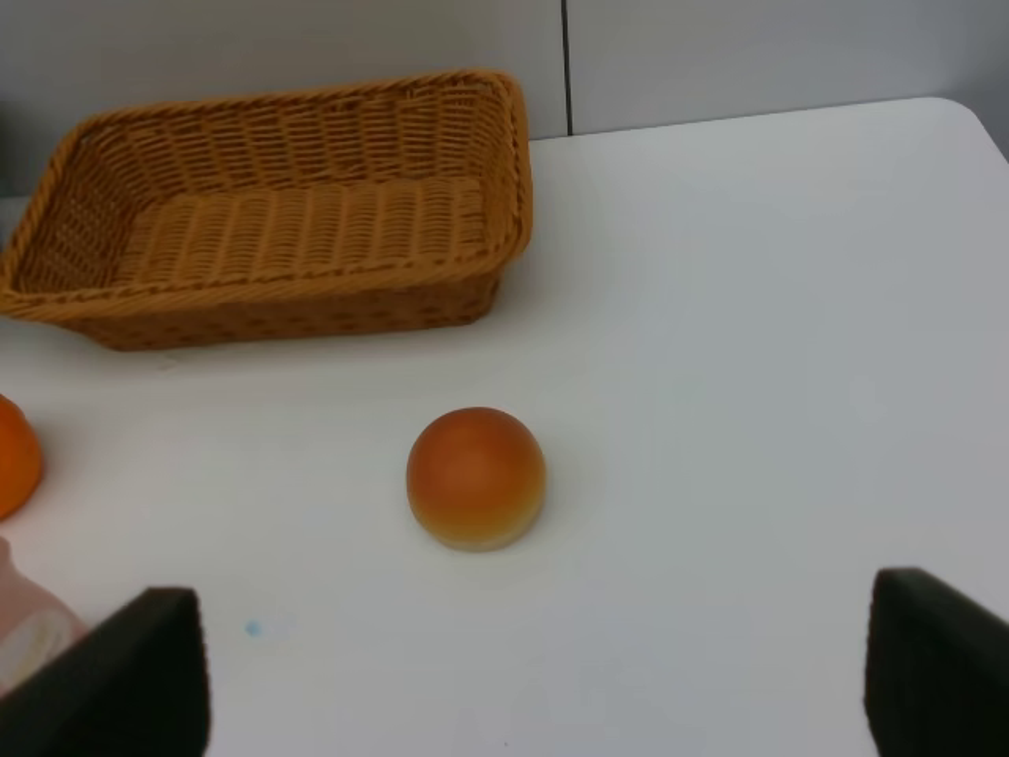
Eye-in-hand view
Please work out how wide the peach-like fruit @ column 476, row 478 is. [inches] 2.5 in
How far away from the viewer does the peach-like fruit @ column 476, row 478 sit (inches)? 16.4 in
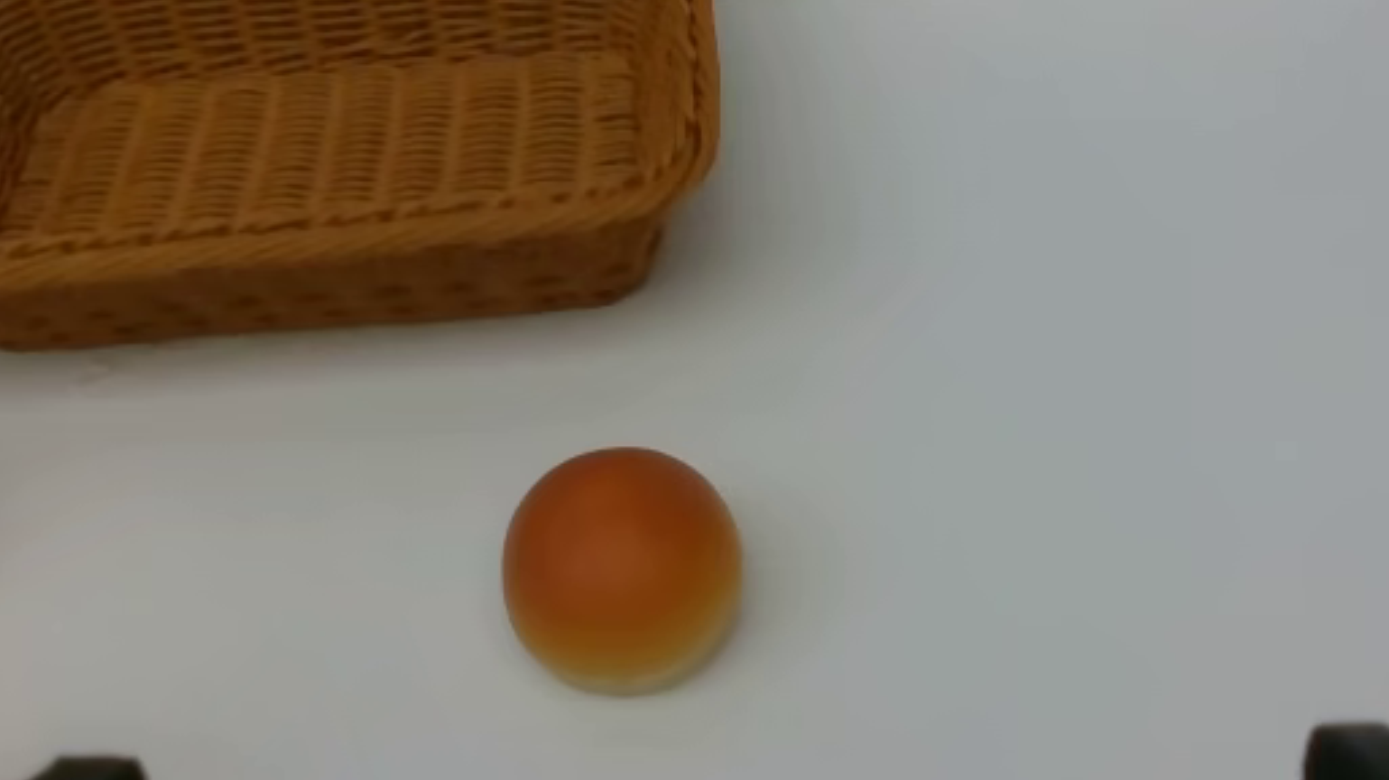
How far away from the viewer does the peach-like fruit @ column 621, row 570 sit (inches)? 16.4 in
